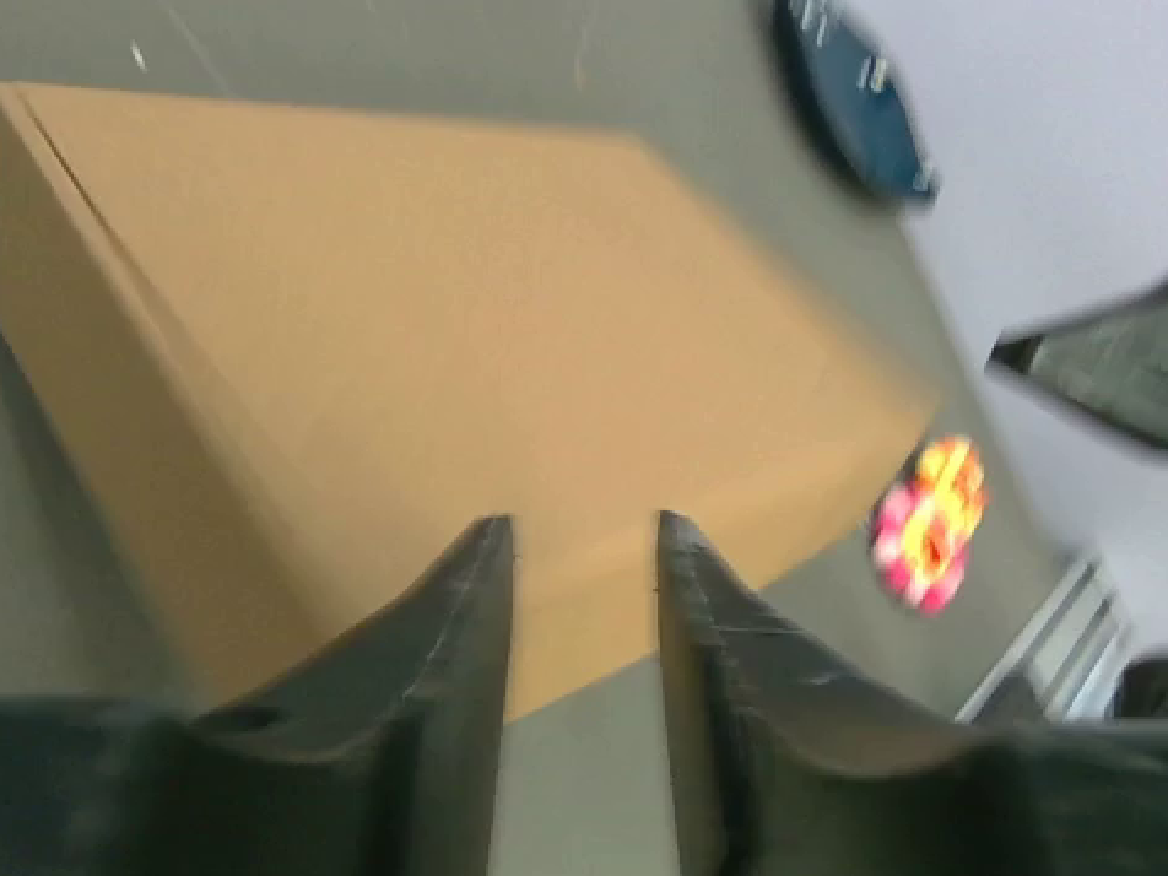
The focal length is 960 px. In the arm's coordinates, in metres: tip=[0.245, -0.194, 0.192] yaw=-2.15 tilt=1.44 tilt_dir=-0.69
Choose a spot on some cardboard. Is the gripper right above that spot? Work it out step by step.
Cardboard: pixel (312, 339)
Where the gripper would land: (166, 724)
Offset right in the image ≈ -0.019 m, ignoring height (the point only appears right of the landing spot because of the viewpoint)
Offset up in the image ≈ 0.068 m
Image right, in the arm's axes = (cos(yaw), sin(yaw)) = (cos(-2.15), sin(-2.15)) = (-0.547, -0.837)
Image up, in the arm's axes = (-sin(yaw), cos(yaw)) = (0.837, -0.547)
Move = offset right × image right + offset up × image up = -0.019 × (-0.547, -0.837) + 0.068 × (0.837, -0.547) = (0.067, -0.021) m
Goal = tip + move = (0.245, -0.194) + (0.067, -0.021) = (0.312, -0.215) m
Distance to move = √(0.067² + (-0.021)²) = 0.070 m
Lined up (within 0.02 m)? 0.070 ≥ 0.02, so no
